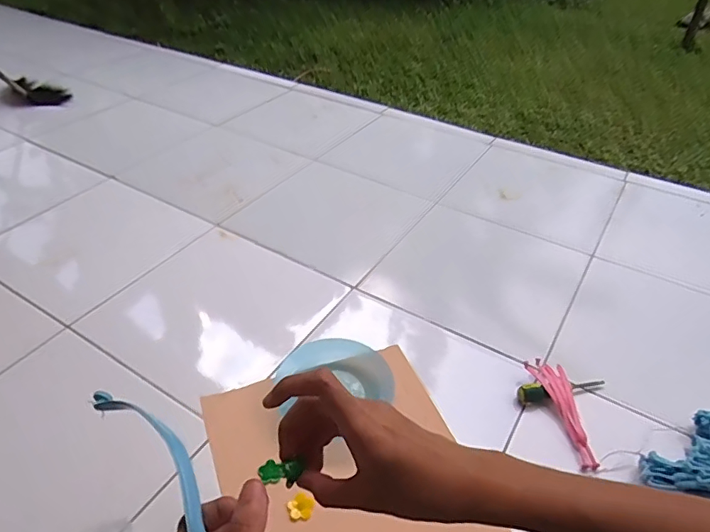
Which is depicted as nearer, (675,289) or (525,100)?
(675,289)

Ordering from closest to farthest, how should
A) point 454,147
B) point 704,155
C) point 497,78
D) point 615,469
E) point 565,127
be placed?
1. point 615,469
2. point 454,147
3. point 704,155
4. point 565,127
5. point 497,78

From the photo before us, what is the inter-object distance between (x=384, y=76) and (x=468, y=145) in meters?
0.981

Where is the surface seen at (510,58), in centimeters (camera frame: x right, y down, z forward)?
(79.2, -106.0, 258.1)

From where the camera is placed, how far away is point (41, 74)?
1854 mm

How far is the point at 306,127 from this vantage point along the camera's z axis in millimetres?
1755

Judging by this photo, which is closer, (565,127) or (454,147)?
(454,147)

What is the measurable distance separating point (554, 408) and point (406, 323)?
0.314 meters

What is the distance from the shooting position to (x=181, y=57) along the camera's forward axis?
1982mm

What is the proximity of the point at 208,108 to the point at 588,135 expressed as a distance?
149.3cm

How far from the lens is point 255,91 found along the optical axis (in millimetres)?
1780

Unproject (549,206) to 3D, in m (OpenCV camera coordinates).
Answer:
(0.587, -0.181, 1.528)

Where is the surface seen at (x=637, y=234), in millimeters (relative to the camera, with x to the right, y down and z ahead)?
(792, -88, 1415)

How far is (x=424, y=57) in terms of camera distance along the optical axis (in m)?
2.530

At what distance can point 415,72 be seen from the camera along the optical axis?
2.384m

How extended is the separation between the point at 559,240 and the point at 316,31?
182.4cm

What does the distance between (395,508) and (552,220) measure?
1.416 metres

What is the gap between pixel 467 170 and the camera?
1614 mm

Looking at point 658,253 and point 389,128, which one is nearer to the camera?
point 658,253

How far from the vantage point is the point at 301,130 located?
1.766 meters

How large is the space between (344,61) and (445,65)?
498mm

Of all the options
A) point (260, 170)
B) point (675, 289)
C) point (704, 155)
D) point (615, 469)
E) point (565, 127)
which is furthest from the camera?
point (565, 127)

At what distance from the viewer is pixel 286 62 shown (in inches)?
97.77
